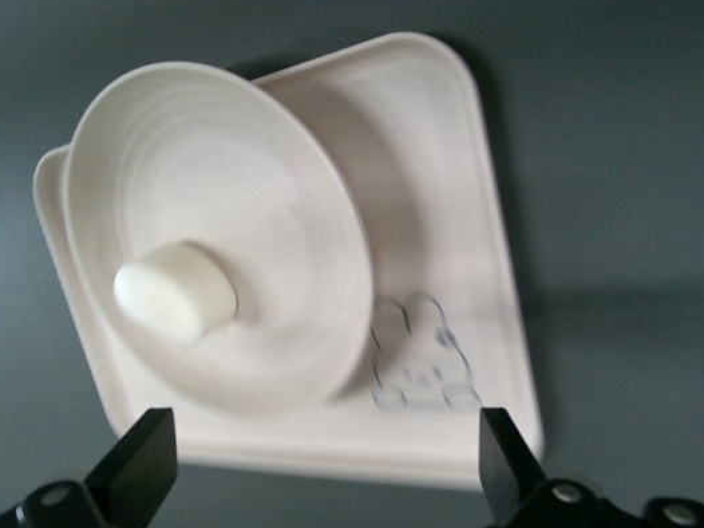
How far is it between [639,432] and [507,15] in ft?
0.633

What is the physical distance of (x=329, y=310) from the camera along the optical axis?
283mm

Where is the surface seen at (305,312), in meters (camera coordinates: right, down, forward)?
(-0.026, 0.027, 0.291)

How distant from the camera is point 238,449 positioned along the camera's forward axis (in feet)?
1.134

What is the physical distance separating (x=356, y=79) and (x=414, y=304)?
113 millimetres

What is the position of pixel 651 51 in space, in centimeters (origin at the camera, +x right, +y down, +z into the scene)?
(11.4, -8.1, 19.2)

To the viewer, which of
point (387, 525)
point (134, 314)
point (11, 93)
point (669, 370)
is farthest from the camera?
point (11, 93)

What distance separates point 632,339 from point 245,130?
0.689 ft

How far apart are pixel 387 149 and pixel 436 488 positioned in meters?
0.188

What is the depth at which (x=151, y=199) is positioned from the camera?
31.2cm

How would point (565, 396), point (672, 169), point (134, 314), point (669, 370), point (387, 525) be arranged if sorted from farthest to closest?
point (387, 525) → point (134, 314) → point (565, 396) → point (669, 370) → point (672, 169)

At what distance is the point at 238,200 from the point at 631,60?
0.649ft

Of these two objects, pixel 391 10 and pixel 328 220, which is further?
pixel 328 220

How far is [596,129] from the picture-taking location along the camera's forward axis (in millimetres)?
208

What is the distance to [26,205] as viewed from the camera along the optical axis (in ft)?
1.204

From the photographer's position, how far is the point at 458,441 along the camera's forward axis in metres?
0.275

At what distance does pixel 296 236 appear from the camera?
278 mm

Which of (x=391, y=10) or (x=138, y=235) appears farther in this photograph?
(x=138, y=235)

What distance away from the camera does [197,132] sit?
0.918ft

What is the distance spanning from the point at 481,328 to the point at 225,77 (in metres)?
0.171

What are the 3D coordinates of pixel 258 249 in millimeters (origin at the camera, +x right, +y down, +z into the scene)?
(-52, -8, 291)

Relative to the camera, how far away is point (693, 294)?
0.693 ft

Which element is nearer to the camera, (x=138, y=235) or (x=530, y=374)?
(x=530, y=374)
